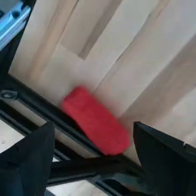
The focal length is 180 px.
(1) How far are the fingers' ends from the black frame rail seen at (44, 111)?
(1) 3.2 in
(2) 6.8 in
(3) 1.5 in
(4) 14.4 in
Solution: 2
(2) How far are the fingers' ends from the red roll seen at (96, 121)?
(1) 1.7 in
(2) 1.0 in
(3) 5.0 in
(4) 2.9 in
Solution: 3
